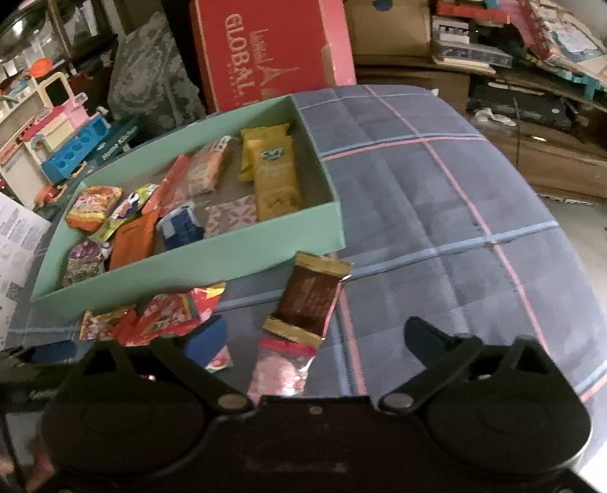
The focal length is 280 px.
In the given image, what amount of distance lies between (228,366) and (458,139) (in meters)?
0.382

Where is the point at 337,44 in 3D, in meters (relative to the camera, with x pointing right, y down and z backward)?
(0.047, -0.425, -0.468)

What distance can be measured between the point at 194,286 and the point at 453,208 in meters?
0.262

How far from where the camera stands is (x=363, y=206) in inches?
10.74

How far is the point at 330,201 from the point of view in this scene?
21.7 centimetres

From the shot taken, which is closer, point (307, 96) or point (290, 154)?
point (290, 154)

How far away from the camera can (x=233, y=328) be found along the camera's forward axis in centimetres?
21.9

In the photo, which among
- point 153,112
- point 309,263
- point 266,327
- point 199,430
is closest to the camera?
point 199,430

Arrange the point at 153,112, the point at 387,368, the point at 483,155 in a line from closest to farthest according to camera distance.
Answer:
the point at 387,368, the point at 483,155, the point at 153,112

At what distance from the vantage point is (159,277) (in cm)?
22.3

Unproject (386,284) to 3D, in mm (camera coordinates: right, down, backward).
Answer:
(57, 28, -220)

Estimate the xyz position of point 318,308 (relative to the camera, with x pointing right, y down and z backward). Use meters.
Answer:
(0.003, 0.044, -0.211)

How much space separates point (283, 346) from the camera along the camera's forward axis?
0.653ft

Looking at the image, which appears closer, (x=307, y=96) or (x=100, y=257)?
(x=100, y=257)

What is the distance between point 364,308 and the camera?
0.694 feet

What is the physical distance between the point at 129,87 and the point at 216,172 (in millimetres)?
955

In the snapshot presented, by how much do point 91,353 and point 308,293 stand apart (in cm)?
17.0

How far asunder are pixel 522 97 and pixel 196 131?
33.19 inches

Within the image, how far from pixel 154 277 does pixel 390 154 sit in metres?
0.290

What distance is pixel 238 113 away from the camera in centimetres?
35.3

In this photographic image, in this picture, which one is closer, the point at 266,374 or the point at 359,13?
the point at 266,374

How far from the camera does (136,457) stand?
1.29 inches

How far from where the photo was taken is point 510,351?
6.5cm
